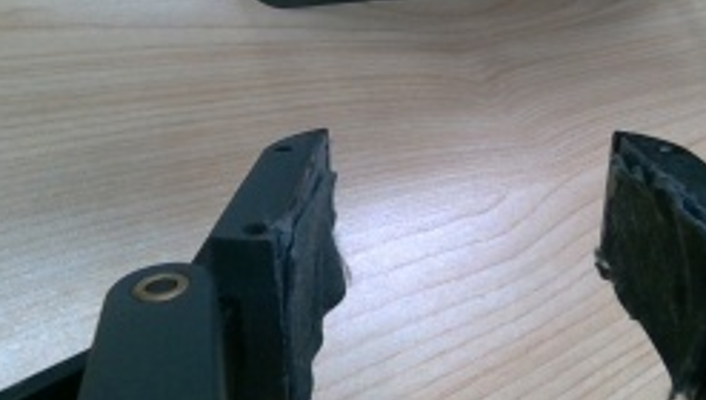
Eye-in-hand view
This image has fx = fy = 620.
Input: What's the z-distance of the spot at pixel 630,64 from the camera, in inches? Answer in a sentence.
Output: In camera coordinates, the spot at pixel 630,64 has a depth of 11.3 in.
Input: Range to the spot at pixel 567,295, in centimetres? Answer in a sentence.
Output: The spot at pixel 567,295 lies at roughly 21.1 cm from the camera.
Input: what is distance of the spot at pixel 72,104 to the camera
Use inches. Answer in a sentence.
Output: The spot at pixel 72,104 sits 7.0 in from the camera.
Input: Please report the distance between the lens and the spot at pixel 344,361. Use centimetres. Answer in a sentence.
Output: The z-distance from the camera to the spot at pixel 344,361 is 17.4 cm.
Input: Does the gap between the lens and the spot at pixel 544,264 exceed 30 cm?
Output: nope
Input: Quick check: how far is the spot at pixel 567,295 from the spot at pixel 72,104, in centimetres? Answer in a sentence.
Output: distance from the spot at pixel 567,295 to the spot at pixel 72,104 is roughly 16.7 cm
